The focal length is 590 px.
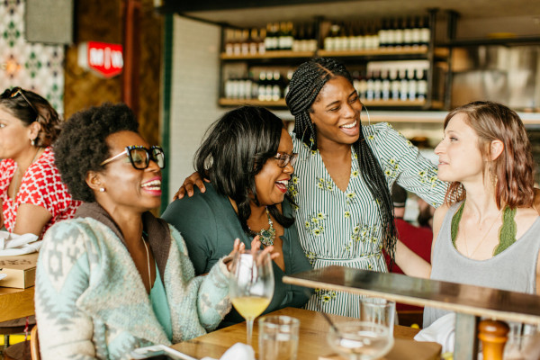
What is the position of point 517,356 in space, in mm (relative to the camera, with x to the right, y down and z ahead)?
(549, 391, 1301)

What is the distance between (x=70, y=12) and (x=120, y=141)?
491cm

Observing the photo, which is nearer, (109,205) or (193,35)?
(109,205)

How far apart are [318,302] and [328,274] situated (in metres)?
0.88

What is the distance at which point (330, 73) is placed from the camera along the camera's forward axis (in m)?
2.47

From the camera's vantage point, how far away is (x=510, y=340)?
4.31 ft

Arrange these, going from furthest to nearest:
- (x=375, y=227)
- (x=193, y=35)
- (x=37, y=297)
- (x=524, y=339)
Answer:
(x=193, y=35), (x=375, y=227), (x=37, y=297), (x=524, y=339)

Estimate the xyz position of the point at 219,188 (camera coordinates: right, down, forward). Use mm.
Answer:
(-189, 32, 2189)

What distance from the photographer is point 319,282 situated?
4.83 ft

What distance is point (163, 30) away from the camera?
7.13 m

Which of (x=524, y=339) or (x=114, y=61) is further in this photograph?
(x=114, y=61)

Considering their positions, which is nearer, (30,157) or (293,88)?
(293,88)

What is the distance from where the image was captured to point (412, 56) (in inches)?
224

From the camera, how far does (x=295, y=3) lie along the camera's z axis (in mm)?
5293

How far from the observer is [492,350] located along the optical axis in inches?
51.6

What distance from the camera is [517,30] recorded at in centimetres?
569

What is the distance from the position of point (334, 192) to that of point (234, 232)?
58 centimetres

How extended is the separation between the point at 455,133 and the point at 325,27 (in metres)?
4.41

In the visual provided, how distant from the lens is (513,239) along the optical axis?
196 cm

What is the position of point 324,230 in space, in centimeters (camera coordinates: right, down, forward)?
(23, 21, 245)

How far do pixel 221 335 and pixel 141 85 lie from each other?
5518mm

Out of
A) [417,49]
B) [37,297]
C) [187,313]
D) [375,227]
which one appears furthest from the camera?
[417,49]

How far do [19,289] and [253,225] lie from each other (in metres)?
0.92
